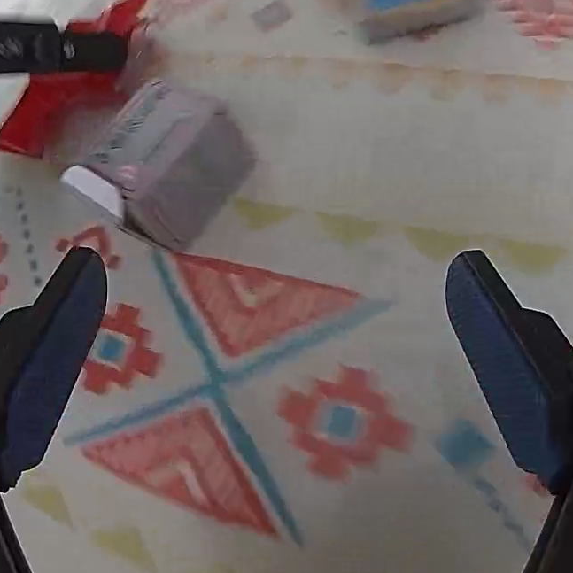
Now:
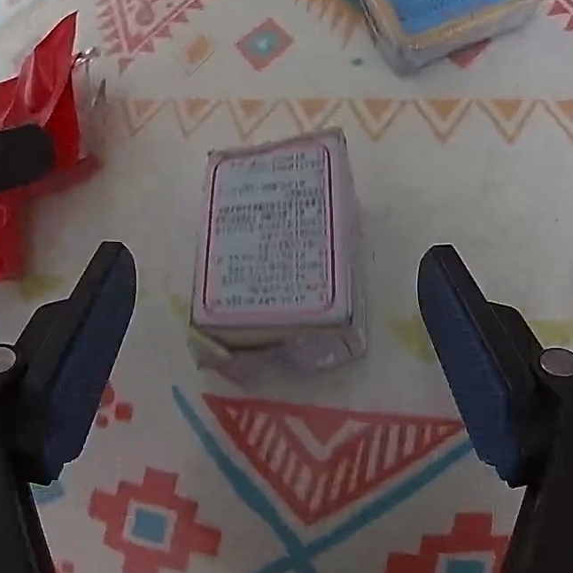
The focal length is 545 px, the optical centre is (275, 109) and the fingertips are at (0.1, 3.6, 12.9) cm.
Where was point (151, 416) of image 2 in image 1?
[132, 266]
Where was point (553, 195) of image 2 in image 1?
[468, 141]
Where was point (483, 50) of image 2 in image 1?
[437, 32]
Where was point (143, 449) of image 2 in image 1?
[120, 289]
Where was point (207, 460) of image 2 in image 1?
[165, 300]
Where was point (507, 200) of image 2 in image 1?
[430, 142]
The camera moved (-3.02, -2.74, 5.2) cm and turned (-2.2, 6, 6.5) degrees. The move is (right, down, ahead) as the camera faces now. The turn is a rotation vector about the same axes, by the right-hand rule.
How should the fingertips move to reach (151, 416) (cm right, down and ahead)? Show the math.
In image 1: (132, 266)
Lens distortion: too large to triangulate
Depth ~ 12.8 cm
Right of the camera ~ -3.4 cm
Down from the camera ~ 8.3 cm
From the fingertips = (right, down, depth) - fingertips = (-3.4, 8.3, 12.8) - (0.1, 3.6, 12.9) = (-3.5, 4.7, -0.1) cm
Would closing now pinch that exact spot? no
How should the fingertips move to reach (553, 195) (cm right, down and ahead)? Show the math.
In image 1: (468, 141)
Lens distortion: too large to triangulate
Depth ~ 14.0 cm
Right of the camera ~ 8.0 cm
Down from the camera ~ 2.4 cm
From the fingertips = (right, down, depth) - fingertips = (8.0, 2.4, 14.0) - (0.1, 3.6, 12.9) = (7.9, -1.2, 1.1) cm
Would closing now pinch that exact spot? no
